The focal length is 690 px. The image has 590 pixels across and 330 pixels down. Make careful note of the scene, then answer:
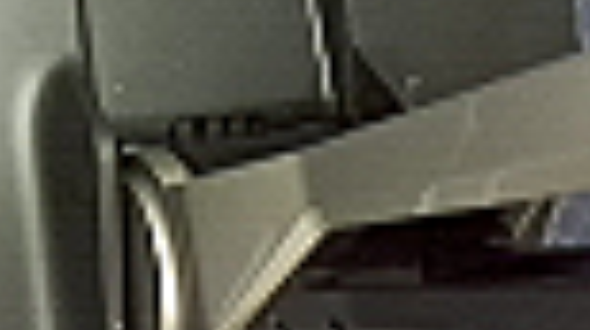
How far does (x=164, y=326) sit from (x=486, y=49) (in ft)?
1.144

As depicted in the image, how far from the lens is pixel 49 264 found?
0.370 m

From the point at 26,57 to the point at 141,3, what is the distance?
0.099m

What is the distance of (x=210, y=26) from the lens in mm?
464

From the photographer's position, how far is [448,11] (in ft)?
1.759

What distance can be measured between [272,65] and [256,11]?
4.0 centimetres

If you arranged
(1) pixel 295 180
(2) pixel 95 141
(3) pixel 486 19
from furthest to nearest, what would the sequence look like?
1. (3) pixel 486 19
2. (2) pixel 95 141
3. (1) pixel 295 180

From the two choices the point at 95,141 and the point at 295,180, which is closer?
the point at 295,180

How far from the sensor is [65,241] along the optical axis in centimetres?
36.7

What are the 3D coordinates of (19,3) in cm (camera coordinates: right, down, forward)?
(-15.6, -9.2, 36.6)

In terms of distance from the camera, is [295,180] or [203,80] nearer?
[295,180]

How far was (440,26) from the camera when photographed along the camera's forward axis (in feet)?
1.744

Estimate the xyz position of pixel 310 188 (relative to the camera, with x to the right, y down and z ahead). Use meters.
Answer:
(0.005, 0.009, 0.269)

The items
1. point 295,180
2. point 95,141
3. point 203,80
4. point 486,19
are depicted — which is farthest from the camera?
point 486,19

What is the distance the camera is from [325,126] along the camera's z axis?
0.500 meters

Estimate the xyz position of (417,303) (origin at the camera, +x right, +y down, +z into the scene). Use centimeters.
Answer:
(4.2, 4.9, 25.7)

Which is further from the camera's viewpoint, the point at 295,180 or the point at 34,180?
the point at 34,180

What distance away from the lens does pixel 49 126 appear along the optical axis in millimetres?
366

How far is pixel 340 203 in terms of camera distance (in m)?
0.260

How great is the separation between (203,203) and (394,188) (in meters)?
0.102

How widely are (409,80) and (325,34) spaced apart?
69mm

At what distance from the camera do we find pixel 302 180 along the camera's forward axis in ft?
0.891

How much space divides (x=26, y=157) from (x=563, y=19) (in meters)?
0.448
